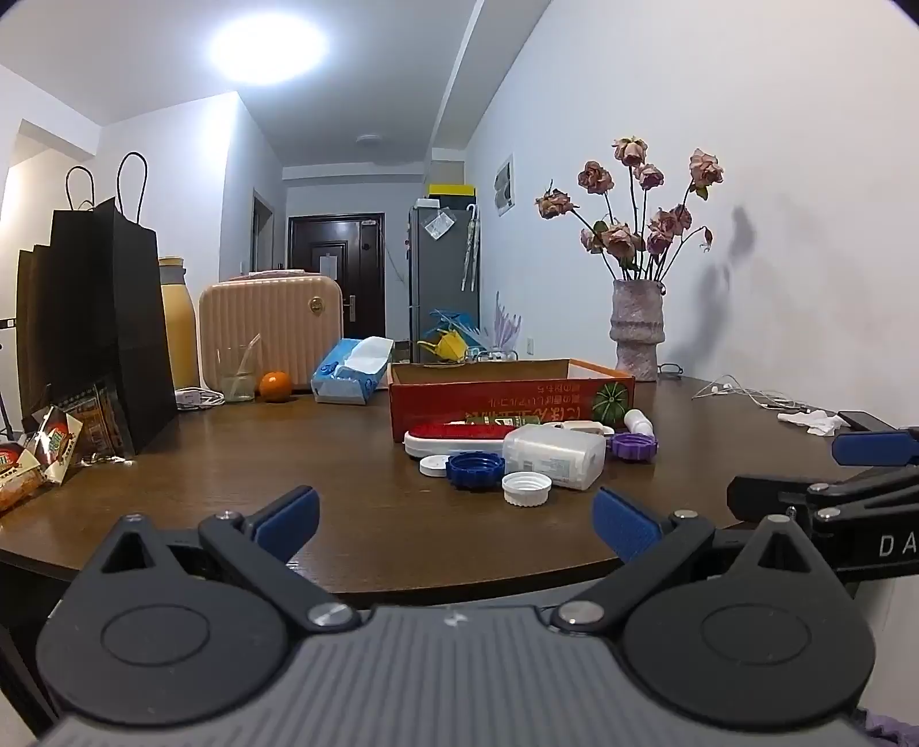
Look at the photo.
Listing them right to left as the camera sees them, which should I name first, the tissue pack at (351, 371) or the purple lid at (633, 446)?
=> The purple lid
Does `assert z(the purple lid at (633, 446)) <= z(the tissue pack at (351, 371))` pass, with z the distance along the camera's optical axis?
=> Yes
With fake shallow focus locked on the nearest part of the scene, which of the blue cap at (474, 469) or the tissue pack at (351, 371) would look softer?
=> The tissue pack
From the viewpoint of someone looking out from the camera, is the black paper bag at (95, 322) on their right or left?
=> Left
